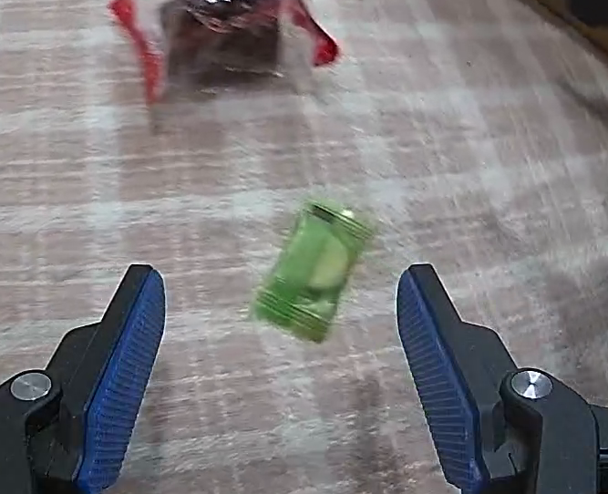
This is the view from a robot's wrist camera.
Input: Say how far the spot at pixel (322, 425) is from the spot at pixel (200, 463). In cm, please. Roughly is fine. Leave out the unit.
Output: 4
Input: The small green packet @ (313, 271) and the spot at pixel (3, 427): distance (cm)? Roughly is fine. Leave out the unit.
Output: 12
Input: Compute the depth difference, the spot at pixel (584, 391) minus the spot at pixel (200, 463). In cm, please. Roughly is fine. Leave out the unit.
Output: 3
